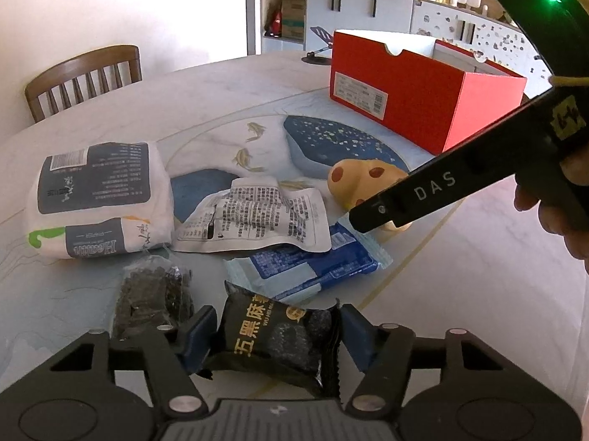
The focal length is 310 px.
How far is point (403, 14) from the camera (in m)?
1.611
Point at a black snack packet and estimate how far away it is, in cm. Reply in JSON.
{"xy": [276, 343], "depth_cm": 12.9}
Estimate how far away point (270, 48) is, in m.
2.738
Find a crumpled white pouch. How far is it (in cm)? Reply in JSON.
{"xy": [256, 218], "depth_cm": 20.8}
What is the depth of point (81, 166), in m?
0.196
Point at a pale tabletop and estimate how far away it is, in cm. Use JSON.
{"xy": [468, 293], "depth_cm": 18.8}
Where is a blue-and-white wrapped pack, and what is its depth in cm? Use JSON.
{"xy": [306, 264], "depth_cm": 18.9}
